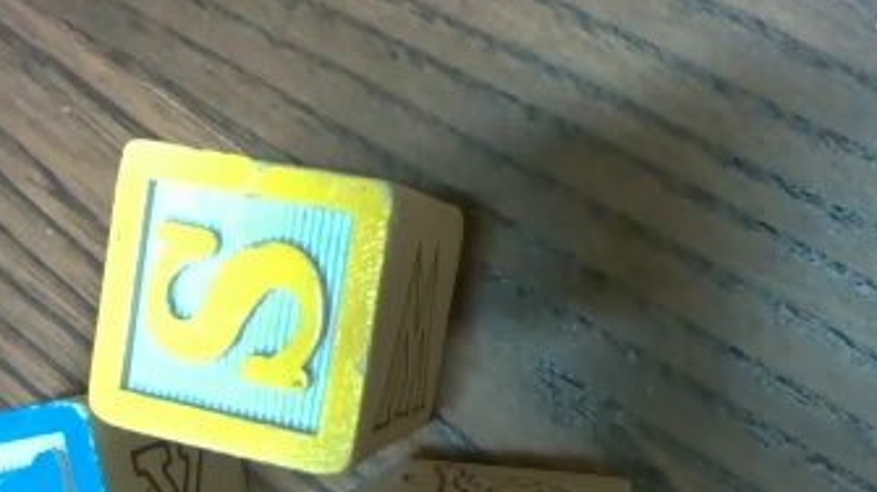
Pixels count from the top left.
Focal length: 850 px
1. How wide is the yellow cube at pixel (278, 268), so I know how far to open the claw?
39 millimetres or so.
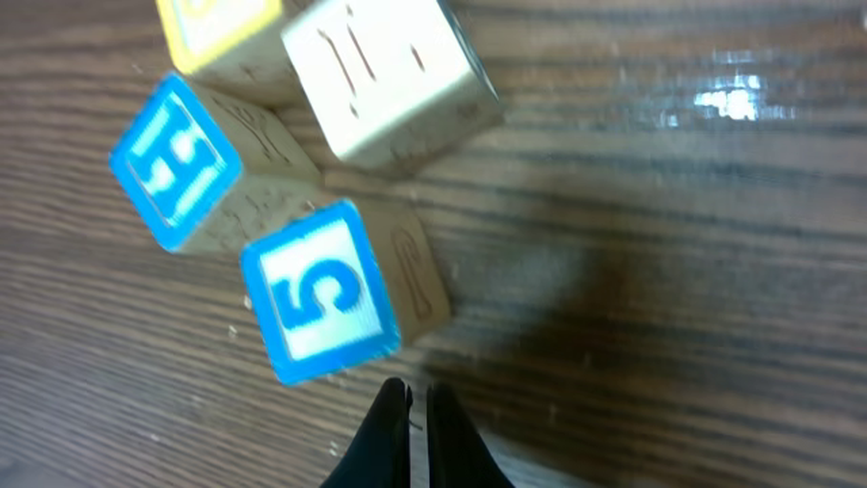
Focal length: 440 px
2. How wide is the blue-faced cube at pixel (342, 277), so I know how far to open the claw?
40 millimetres or so.
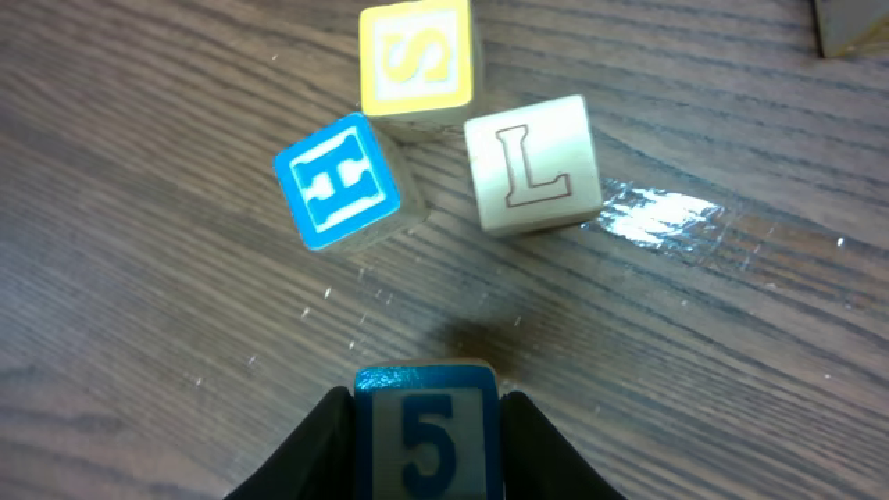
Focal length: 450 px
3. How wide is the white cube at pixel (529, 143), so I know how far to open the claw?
30 millimetres or so.
